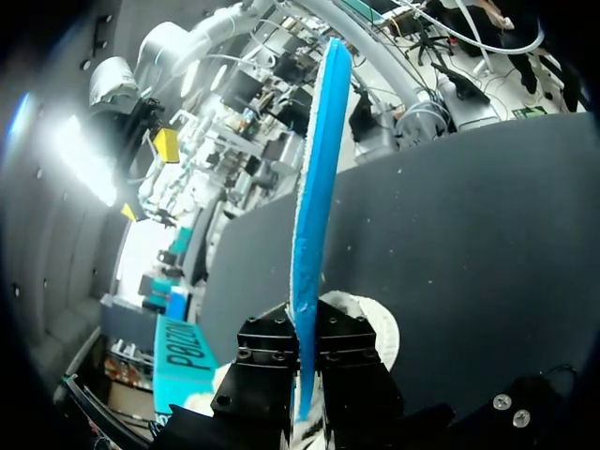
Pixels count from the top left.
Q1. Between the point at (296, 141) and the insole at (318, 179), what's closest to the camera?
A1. The insole at (318, 179) is nearer the lens.

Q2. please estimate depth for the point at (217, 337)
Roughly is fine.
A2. 41 centimetres or so.

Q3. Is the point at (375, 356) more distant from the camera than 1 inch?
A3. Yes

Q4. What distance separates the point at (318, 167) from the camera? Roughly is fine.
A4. Its depth is about 6 centimetres.

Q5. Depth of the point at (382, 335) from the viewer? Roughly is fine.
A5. It's about 13 centimetres away.

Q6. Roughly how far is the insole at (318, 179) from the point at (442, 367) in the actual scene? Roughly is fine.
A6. I get 15 centimetres.

